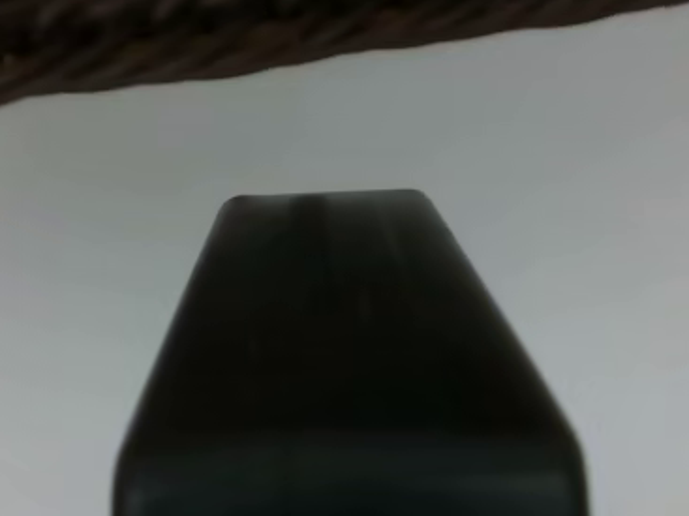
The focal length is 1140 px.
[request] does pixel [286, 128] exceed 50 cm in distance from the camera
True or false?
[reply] false
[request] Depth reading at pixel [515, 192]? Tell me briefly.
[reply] Estimated at 26.6 cm.
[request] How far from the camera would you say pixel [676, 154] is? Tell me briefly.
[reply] About 26.9 cm.
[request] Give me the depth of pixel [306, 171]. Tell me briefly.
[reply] 26.2 cm.
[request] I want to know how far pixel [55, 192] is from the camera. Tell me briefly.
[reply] About 25.7 cm.
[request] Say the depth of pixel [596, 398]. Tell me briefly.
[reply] Somewhere near 27.0 cm.
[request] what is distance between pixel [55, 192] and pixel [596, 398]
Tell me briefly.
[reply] Straight line: 13.4 cm.
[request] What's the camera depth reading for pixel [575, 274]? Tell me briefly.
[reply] 26.8 cm, roughly.
